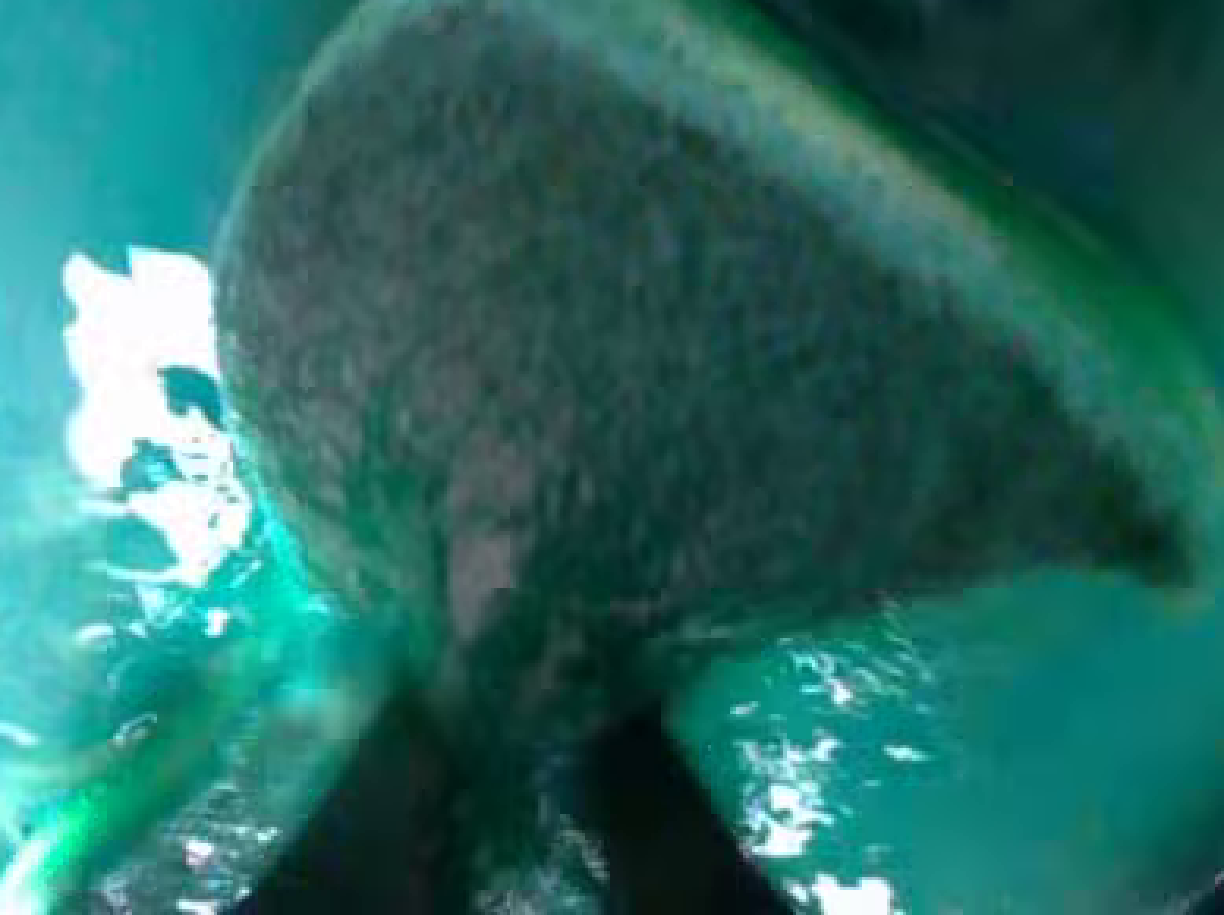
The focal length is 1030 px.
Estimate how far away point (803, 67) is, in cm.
8.3
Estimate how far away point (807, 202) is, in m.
0.081
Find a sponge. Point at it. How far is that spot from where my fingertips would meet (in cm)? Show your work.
Where the fingertips would meet: at (506, 711), depth ≈ 9.5 cm
Sponge: at (693, 382), depth ≈ 8.4 cm
Ahead = object depth - fingertip depth = 8.4 - 9.5 = -1.1 cm
Right of the fingertips ≈ 1.6 cm
Down from the fingertips ≈ -3.1 cm
Distance = √(ahead² + right² + down²) = √((-1.1)² + 1.6² + (-3.1)²) = 3.7 cm
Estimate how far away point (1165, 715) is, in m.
0.101
